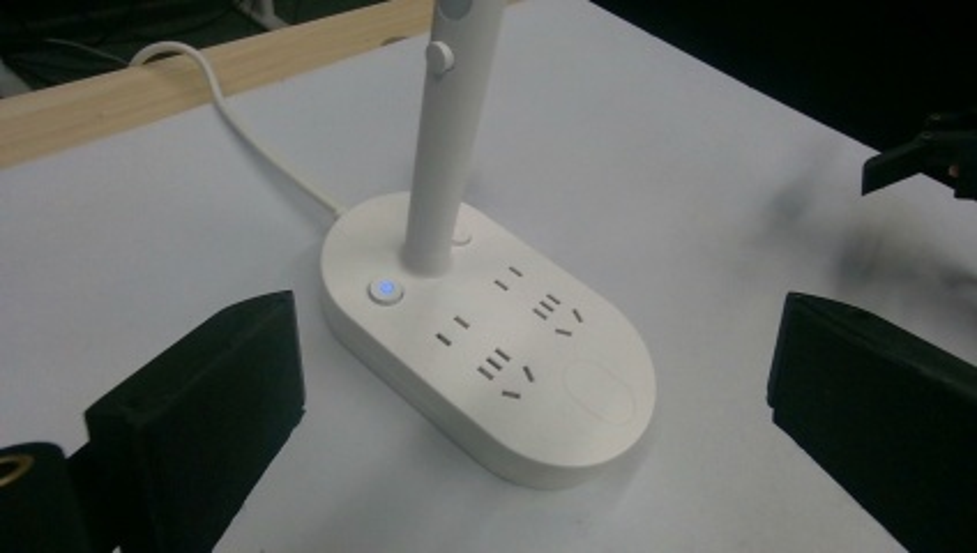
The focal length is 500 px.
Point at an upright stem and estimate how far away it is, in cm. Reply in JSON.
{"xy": [445, 150], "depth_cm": 18.7}
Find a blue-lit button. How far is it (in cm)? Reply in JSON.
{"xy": [383, 286], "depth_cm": 23.1}
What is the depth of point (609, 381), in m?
0.23
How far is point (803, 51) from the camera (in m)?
0.59
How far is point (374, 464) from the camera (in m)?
0.21
